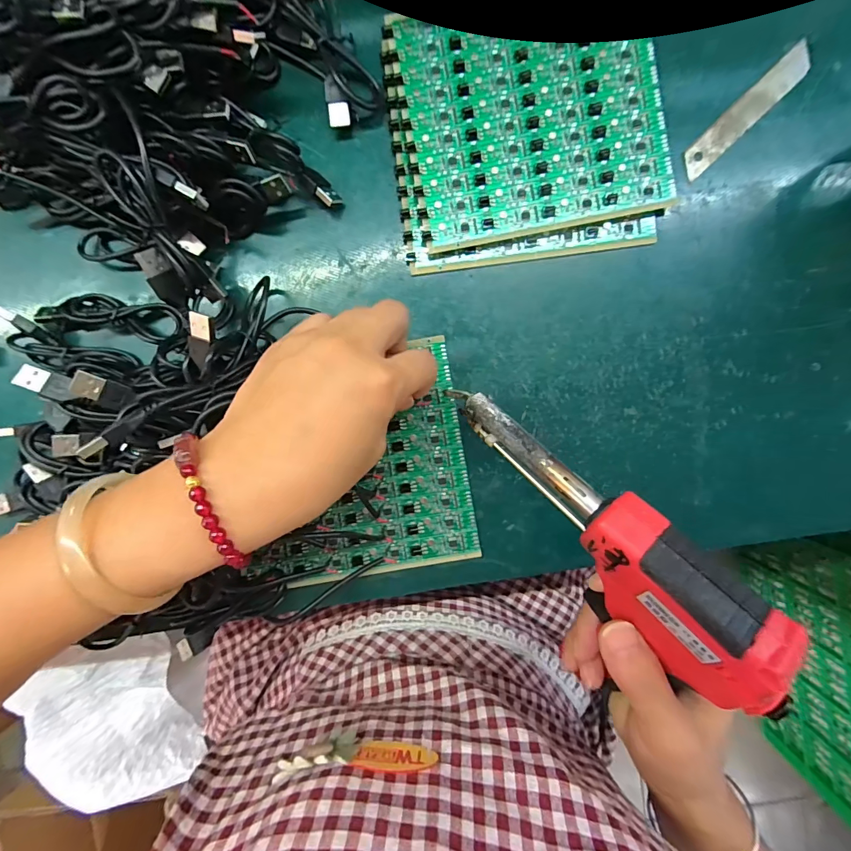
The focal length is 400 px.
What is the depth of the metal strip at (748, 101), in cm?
24.7
